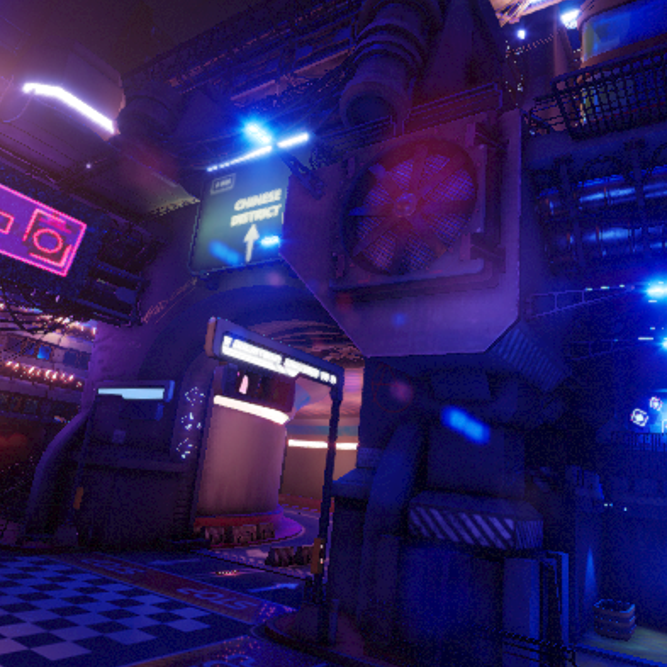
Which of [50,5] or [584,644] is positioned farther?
[50,5]

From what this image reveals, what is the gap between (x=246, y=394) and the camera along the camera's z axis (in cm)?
1277

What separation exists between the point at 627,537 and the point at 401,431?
425 inches

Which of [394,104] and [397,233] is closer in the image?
[397,233]

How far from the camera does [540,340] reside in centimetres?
1384

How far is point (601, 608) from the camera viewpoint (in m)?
17.7

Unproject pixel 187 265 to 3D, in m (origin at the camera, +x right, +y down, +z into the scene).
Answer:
(-7.08, -3.30, 26.20)

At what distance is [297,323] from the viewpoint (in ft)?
90.9

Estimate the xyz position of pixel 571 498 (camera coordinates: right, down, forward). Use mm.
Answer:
(7431, 5141, 17122)

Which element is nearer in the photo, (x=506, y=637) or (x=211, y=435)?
(x=506, y=637)

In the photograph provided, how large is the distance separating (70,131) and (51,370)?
31691 mm

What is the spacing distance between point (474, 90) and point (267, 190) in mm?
12170

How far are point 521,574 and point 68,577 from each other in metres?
15.1

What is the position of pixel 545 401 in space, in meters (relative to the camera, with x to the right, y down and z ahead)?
(8.09, 2.58, 20.83)

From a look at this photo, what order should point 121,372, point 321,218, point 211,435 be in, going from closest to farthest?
1. point 321,218
2. point 121,372
3. point 211,435

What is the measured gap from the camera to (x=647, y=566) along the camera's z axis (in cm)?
2078

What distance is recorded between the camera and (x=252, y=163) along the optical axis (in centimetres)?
2580

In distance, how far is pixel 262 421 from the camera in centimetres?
3716

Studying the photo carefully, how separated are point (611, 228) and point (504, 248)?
3.53 m

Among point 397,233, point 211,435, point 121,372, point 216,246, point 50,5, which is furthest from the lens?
point 50,5

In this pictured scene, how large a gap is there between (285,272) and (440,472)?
11.7 metres

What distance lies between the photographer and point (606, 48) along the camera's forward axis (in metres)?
35.4

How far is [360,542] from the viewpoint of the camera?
17760 millimetres
